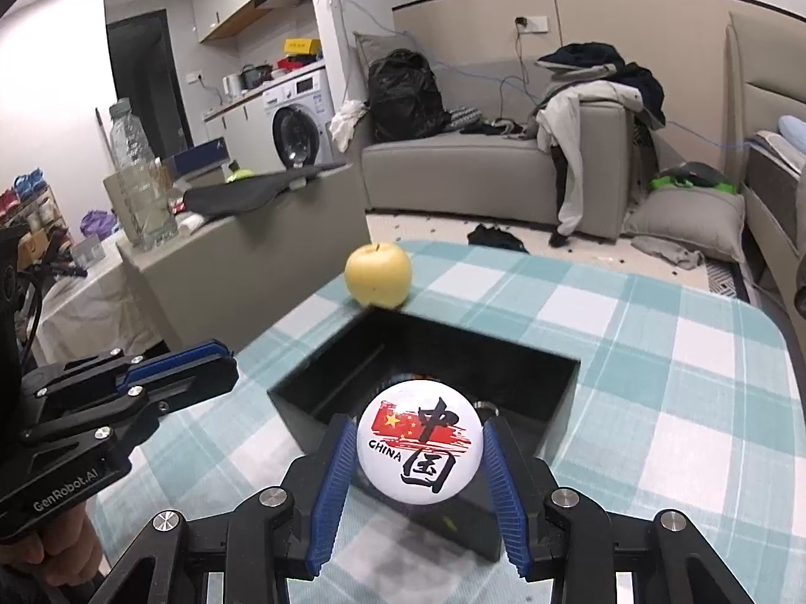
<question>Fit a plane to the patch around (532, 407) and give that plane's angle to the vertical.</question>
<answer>2°</answer>
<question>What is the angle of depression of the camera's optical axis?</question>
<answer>32°</answer>
